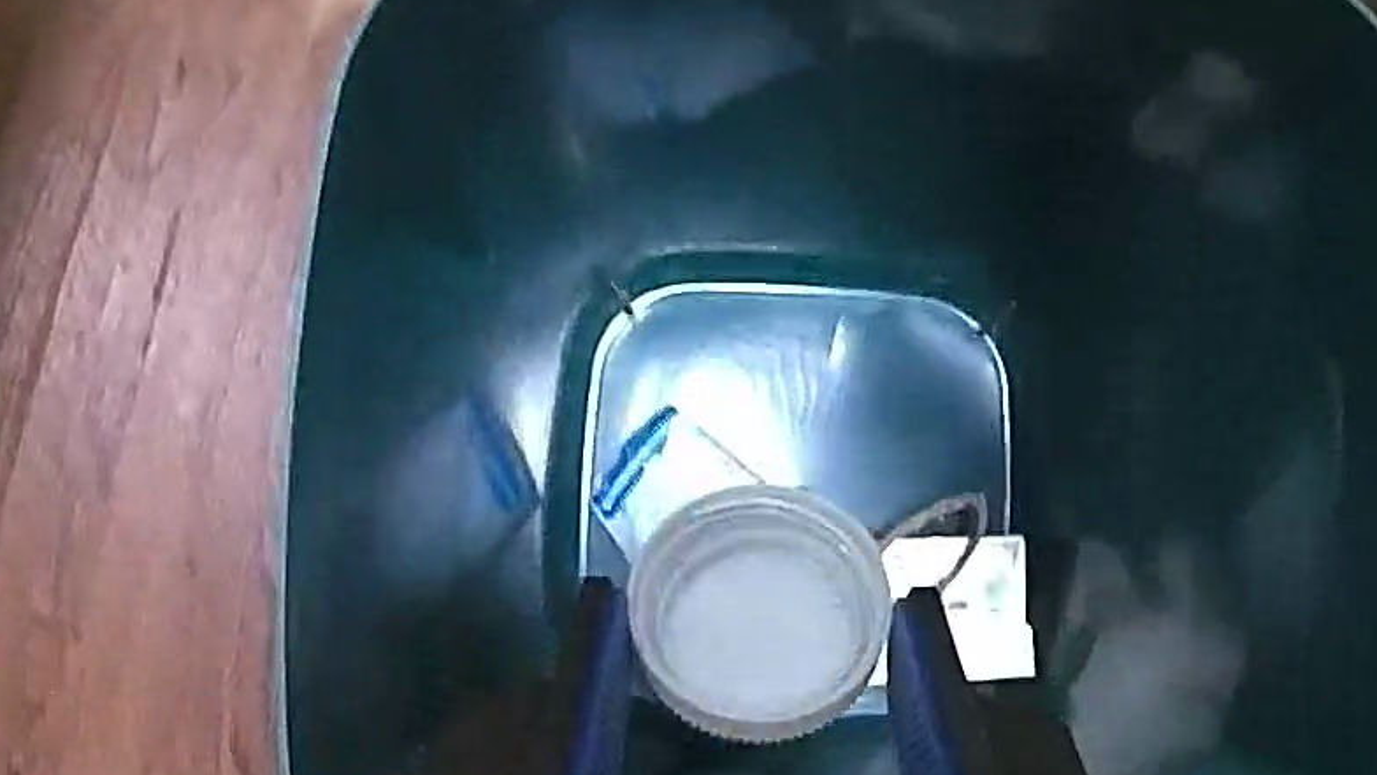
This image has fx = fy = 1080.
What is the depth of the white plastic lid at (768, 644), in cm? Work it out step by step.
Real size ≈ 3.1 cm
Edge pixels: (730, 489), (792, 736)
Size in the image = √((792 − 730)² + (736 − 489)²) = 255 px
Distance = focal length × real size / size in the image = 1080 × 3.1 / 255 = 13.1 cm
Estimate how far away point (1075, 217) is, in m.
0.357
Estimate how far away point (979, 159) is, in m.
0.332
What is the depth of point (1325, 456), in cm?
23.4
